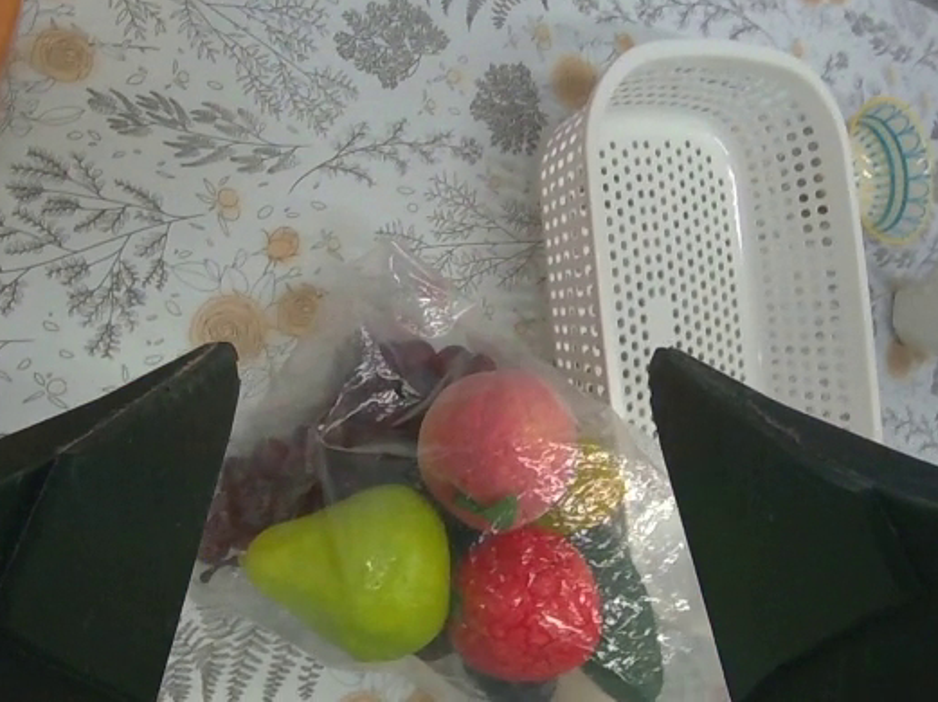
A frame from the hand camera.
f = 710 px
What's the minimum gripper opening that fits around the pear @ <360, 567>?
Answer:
7.1 centimetres
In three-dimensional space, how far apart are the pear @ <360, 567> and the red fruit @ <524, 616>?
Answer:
7.4 centimetres
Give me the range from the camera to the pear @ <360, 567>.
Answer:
29.0 centimetres
